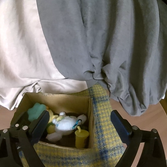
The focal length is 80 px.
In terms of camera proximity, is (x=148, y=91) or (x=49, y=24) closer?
(x=49, y=24)

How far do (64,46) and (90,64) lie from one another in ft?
0.429

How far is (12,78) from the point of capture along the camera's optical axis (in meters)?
0.285

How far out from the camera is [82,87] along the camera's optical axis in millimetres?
458

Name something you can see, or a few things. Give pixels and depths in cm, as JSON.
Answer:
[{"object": "white plush toy", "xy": [65, 124], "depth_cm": 21.6}, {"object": "cushion", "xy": [36, 111], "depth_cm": 22.4}, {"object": "yellow cup", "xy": [82, 138], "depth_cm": 18.5}]

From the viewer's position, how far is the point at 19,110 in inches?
7.42

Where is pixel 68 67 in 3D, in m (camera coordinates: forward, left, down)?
(0.364, 0.066, -0.074)

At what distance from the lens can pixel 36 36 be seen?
0.267 metres

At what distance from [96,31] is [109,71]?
174mm

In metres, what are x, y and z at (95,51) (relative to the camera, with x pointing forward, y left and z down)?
(0.316, -0.049, -0.132)

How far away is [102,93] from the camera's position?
1.468ft

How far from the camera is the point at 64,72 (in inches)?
15.88

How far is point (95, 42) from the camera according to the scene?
30.1 centimetres

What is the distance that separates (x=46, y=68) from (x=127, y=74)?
16.84 inches

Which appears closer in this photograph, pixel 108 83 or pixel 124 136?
pixel 124 136

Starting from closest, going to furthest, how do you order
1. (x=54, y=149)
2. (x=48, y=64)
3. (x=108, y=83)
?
(x=54, y=149)
(x=48, y=64)
(x=108, y=83)

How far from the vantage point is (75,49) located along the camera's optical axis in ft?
0.898

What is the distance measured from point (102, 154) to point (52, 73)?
445mm
